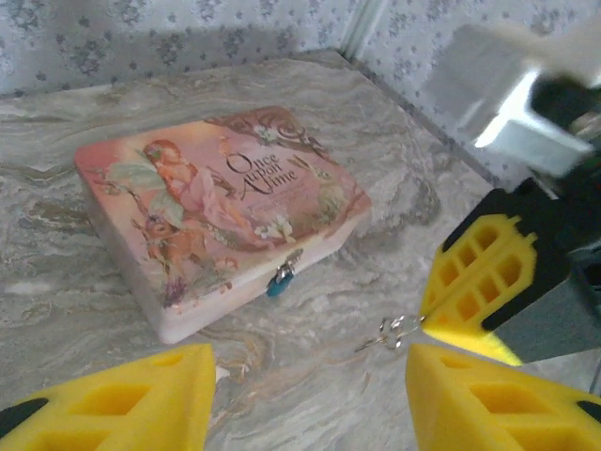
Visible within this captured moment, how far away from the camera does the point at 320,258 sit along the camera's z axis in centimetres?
43.6

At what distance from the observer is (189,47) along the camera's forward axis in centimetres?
56.3

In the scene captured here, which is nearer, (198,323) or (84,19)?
(198,323)

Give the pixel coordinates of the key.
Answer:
(394, 331)

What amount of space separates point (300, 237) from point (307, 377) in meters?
0.135

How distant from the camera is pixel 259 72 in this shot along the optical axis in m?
0.647

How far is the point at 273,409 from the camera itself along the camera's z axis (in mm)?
325

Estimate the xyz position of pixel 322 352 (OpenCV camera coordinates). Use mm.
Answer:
(18, 128, 371)

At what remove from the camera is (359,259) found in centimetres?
46.1

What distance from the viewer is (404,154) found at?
0.639m

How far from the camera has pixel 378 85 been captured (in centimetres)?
83.3

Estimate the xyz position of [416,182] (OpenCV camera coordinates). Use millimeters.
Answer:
(182, -71, 601)

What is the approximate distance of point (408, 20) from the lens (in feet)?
2.401

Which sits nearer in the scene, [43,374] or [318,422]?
[43,374]

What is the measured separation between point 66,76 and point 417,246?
20.34 inches

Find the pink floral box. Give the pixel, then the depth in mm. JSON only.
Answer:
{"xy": [221, 201], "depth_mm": 336}

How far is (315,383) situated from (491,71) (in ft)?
1.056

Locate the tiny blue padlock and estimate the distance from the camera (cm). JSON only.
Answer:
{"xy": [279, 283], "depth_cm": 35.9}

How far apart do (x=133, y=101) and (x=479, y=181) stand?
583 millimetres
